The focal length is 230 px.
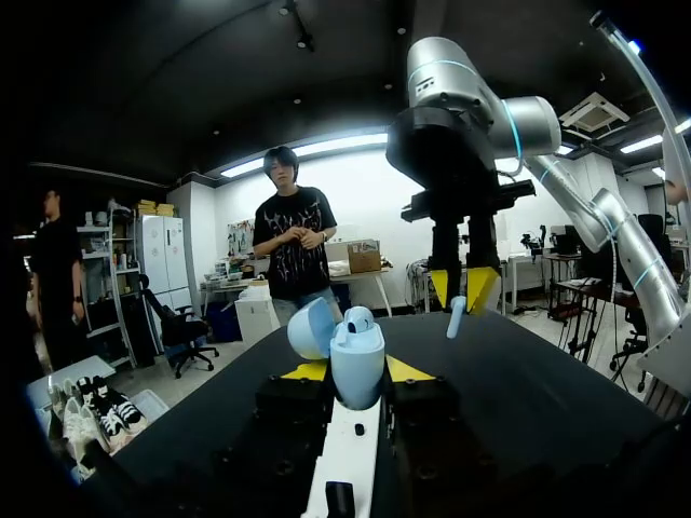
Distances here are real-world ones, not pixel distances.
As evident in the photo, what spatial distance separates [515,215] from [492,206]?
11.681 ft

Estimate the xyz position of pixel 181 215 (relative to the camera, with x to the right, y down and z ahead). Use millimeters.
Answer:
(-2923, -922, 2778)

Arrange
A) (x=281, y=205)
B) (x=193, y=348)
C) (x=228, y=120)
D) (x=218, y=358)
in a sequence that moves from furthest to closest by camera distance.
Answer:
1. (x=228, y=120)
2. (x=218, y=358)
3. (x=193, y=348)
4. (x=281, y=205)

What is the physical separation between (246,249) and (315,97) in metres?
2.581

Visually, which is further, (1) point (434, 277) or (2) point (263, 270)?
(2) point (263, 270)

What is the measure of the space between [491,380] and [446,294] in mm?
227

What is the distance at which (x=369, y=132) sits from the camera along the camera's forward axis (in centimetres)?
257.5

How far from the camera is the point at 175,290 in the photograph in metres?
2.477

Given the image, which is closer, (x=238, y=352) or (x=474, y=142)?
(x=474, y=142)

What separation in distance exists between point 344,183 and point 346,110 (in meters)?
1.110

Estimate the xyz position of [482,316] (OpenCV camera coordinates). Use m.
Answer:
(0.341, 0.127, 0.572)

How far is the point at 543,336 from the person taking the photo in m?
1.666

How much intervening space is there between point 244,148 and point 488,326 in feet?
12.024

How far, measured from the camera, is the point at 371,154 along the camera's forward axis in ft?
10.075

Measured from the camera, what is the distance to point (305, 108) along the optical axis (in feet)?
8.557

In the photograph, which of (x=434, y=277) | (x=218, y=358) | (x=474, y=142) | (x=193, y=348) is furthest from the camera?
(x=218, y=358)

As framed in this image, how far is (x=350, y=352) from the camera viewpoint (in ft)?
0.285

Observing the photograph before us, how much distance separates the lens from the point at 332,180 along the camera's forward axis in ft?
10.337

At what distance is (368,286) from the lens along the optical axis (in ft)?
10.238

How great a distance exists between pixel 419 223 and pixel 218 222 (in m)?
3.355

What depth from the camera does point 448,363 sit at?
1.213 feet

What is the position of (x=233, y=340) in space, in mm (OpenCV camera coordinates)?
(-1713, 921, 2618)

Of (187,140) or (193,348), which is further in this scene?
(187,140)
